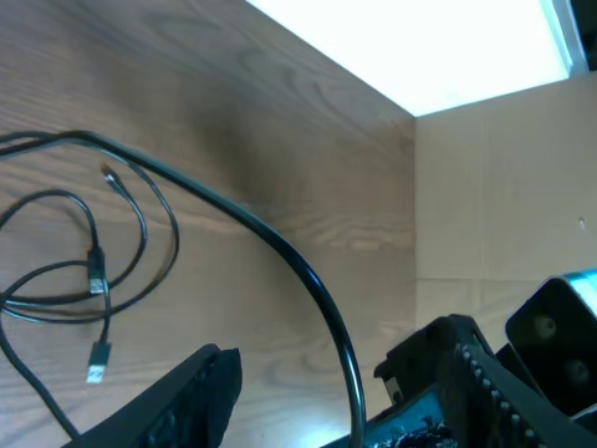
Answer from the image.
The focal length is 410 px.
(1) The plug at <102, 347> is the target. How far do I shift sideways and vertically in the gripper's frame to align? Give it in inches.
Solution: Left by 9.7 in; down by 8.8 in
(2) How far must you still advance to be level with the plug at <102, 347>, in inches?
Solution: 9.6 in
